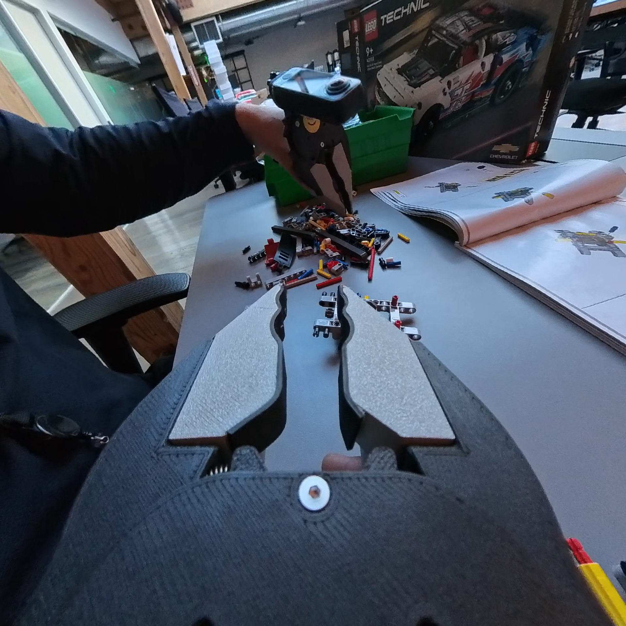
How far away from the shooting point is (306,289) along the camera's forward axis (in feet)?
1.012

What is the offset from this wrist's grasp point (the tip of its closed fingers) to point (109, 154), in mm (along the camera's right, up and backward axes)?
(-259, 188, -182)

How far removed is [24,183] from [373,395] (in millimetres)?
441

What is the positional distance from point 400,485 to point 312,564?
2.0 cm

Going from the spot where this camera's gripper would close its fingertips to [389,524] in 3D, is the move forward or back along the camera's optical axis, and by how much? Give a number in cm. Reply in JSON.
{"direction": "back", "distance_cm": 10.7}

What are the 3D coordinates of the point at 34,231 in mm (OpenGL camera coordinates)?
(-359, 105, -338)

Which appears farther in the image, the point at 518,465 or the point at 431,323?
the point at 431,323

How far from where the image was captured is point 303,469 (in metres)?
0.166

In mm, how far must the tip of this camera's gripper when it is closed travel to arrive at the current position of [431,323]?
132

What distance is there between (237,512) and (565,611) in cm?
5.2

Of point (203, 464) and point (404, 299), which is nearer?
point (203, 464)

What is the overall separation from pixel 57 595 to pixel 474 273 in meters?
0.314

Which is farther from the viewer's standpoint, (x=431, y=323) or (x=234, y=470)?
(x=431, y=323)

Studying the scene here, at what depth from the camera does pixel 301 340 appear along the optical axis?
0.250m

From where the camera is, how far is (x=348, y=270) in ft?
1.052

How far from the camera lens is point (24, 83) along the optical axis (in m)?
2.882

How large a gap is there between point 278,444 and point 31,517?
0.548 feet

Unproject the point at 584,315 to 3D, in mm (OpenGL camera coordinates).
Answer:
(201, -2, -194)

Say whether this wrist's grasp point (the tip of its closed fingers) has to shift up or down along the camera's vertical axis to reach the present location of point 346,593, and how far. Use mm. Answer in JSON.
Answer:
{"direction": "down", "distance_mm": 55}

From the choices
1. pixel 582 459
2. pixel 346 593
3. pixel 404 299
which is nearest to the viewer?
pixel 346 593

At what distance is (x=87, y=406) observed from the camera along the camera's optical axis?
0.805ft

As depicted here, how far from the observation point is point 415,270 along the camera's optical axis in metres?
0.291

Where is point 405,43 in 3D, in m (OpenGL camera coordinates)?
(0.175, 0.512, -0.500)

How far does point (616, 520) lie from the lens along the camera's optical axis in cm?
12.0

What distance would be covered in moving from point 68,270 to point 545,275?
1.208 metres

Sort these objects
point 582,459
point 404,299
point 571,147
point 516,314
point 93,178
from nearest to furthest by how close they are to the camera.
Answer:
point 582,459 < point 516,314 < point 404,299 < point 93,178 < point 571,147

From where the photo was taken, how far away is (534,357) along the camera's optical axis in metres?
0.186
